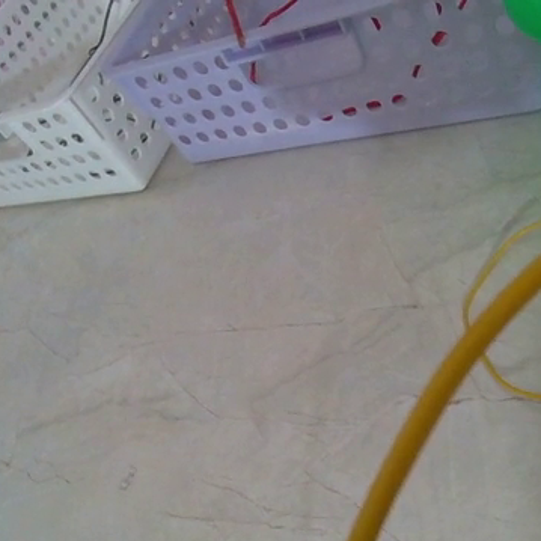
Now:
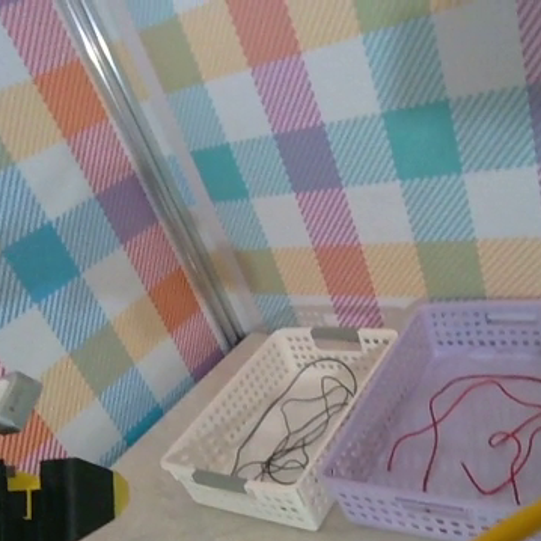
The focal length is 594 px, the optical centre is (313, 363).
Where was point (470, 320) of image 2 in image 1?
out of view
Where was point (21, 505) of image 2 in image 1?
out of view
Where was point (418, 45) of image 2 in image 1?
out of view
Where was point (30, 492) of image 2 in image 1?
out of view
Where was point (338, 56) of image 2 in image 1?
out of view
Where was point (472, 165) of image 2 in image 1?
out of view
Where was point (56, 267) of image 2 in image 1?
out of view
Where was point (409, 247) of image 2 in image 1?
out of view
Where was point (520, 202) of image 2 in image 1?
out of view
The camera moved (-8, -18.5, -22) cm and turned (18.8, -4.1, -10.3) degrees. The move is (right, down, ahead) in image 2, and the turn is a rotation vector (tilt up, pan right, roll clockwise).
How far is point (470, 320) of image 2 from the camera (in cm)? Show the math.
In image 1: out of view, so can't triangulate
Depth by eye ≈ 79.9 cm
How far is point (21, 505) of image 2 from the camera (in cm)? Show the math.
In image 1: out of view, so can't triangulate
Depth by eye ≈ 40.5 cm
